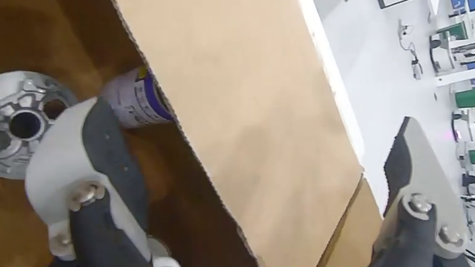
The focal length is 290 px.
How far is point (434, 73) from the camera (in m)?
4.022
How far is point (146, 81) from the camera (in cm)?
18.3
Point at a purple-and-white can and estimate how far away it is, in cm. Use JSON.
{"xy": [137, 100], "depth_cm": 19.3}
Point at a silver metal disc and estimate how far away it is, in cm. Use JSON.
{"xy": [5, 124], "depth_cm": 14.8}
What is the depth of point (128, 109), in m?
0.204
